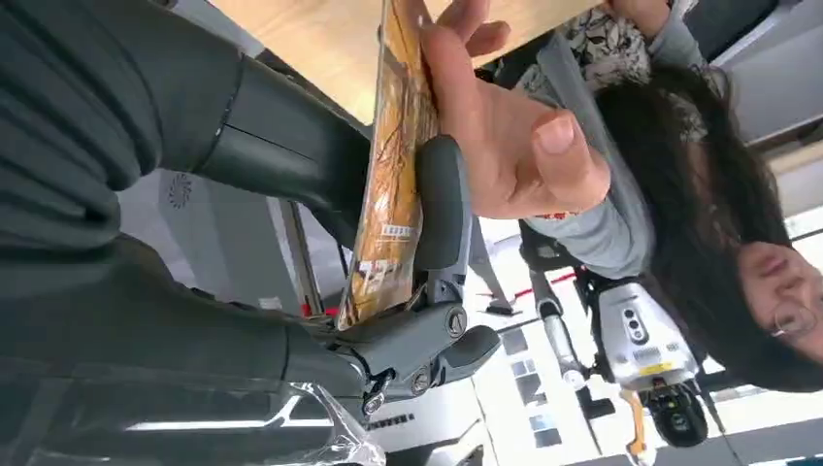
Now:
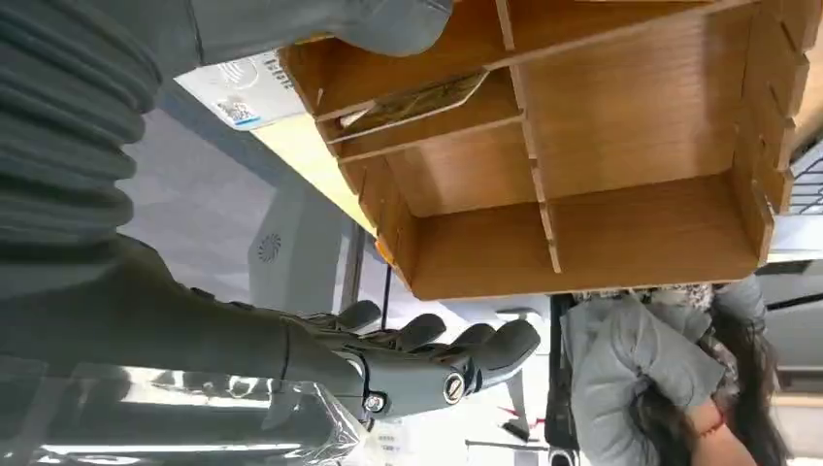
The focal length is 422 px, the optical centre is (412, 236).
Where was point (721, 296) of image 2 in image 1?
[657, 53]
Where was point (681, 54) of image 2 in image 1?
out of view
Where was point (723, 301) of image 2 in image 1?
[661, 60]
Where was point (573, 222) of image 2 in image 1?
out of view
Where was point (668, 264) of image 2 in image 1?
out of view
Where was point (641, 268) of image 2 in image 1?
out of view
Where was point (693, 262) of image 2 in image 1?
out of view
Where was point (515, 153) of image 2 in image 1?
out of view
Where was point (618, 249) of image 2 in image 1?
out of view
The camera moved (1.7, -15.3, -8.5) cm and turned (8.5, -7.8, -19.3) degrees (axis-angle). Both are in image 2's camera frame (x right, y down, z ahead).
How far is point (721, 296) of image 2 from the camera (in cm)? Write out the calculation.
Match in image 1: (657, 53)
Lens distortion: small
Without the rotation = (657, 53) rotated by (-8.5, 7.8, 19.3) degrees = (769, 212)
Shift in y = 212 - 296 = -84 px
Pixels from centre = 212 - 236 = -24 px
Depth = (focal length * move down - pixels from centre * move ahead) / shift = (422 * (-15.3) - (-24) * (-8.5)) / (-84) = (-6456.6 - 204) / (-84) = -6660.6 / (-84) = 79.3 cm
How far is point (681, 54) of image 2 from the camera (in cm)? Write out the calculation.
Match in image 1: out of view, so can't triangulate
Estimated depth ~ 19.3 cm
